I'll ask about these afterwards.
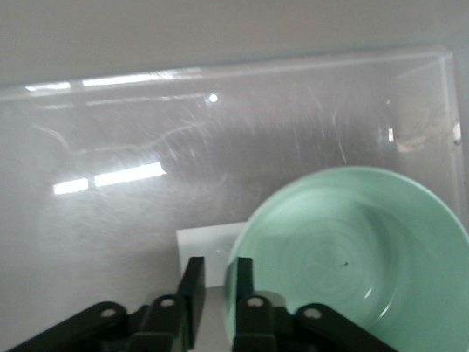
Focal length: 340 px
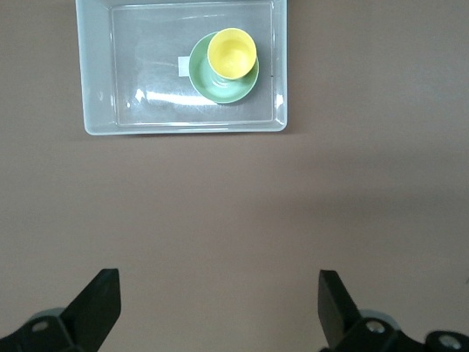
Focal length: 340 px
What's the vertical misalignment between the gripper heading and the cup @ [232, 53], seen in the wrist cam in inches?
up by 8.0
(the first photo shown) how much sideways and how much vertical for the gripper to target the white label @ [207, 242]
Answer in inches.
left by 0.4, then up by 0.5
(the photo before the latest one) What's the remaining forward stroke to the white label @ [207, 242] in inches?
1.4
